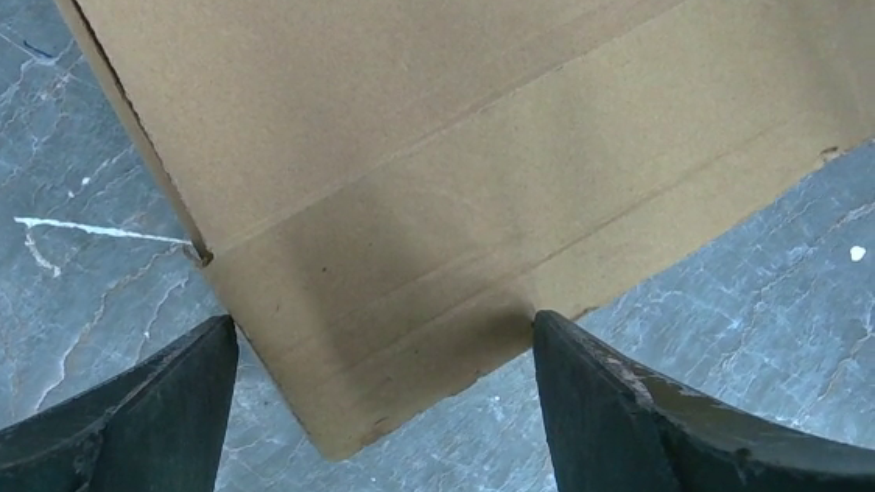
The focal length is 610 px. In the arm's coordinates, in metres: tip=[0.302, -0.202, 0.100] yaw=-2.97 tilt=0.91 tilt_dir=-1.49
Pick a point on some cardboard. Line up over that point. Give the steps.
Cardboard: at (441, 108)
Going straight down, the gripper lands at: (375, 323)
Gap right in the image ≈ 0.018 m
Gap up in the image ≈ 0.055 m
Image right, in the arm's axes = (cos(yaw), sin(yaw)) = (cos(-2.97), sin(-2.97)) = (-0.985, -0.171)
Image up, in the arm's axes = (-sin(yaw), cos(yaw)) = (0.171, -0.985)
Move = gap right × image right + gap up × image up = 0.018 × (-0.985, -0.171) + 0.055 × (0.171, -0.985) = (-0.008, -0.057) m
New position = tip + move = (0.302, -0.202) + (-0.008, -0.057) = (0.294, -0.259) m
Length of the move = √((-0.008)² + (-0.057)²) = 0.058 m
Lined up before the move (within 0.02 m)? 0.058 ≥ 0.02, so no
